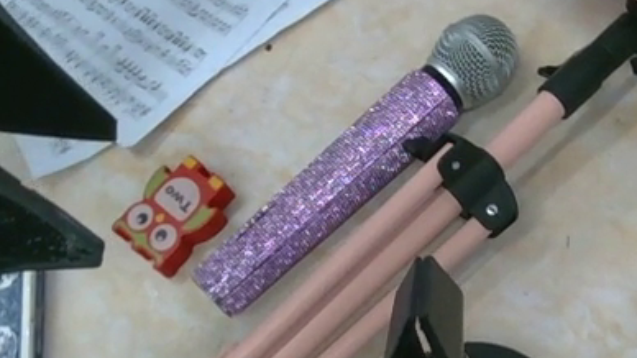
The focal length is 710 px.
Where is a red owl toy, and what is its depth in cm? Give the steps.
Position in the image: (173, 220)
Opposite edges: (143, 253), (213, 172)
Apparent size = √((213 − 143)² + (253 − 172)²) = 107 px
Actual size ≈ 6.6 cm
Depth = focal length × actual size / apparent size = 710 × 6.6 / 107 = 43.8 cm
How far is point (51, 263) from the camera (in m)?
0.263
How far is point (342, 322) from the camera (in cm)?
38.8
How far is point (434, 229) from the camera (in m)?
0.387
